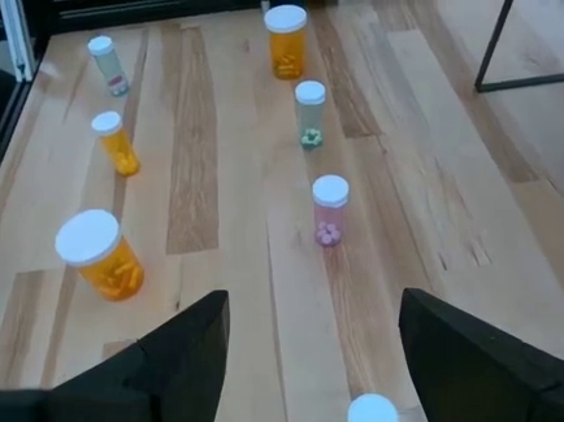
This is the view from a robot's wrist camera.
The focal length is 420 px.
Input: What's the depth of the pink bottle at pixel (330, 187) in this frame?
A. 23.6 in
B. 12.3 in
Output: B. 12.3 in
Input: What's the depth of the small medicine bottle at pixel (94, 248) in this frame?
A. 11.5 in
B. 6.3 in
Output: A. 11.5 in
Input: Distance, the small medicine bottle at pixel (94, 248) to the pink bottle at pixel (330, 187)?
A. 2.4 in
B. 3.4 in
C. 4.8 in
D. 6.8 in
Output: D. 6.8 in
